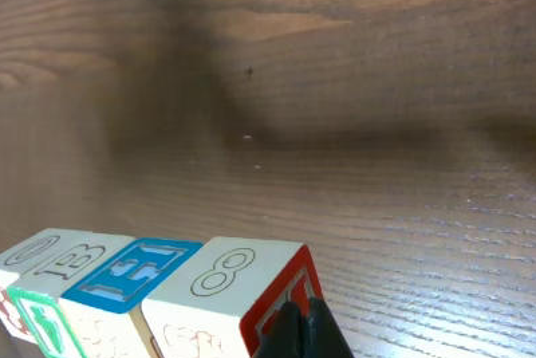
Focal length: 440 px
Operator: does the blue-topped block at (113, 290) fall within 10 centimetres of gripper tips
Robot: Yes
